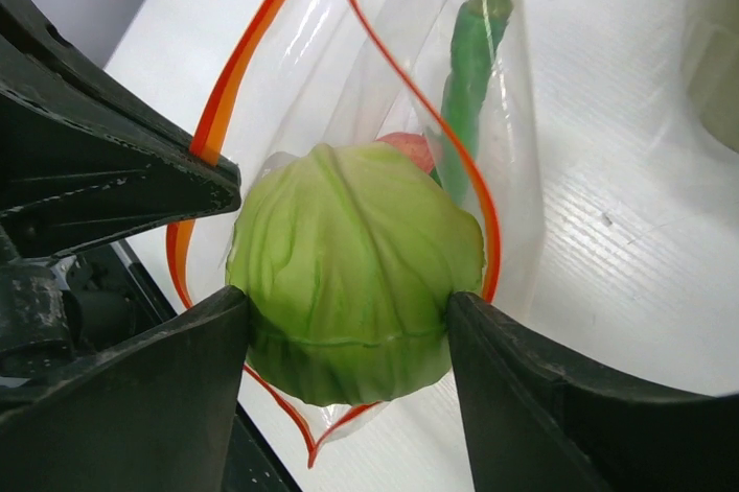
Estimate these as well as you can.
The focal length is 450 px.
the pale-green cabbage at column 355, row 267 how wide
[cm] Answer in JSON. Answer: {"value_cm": 7.7}
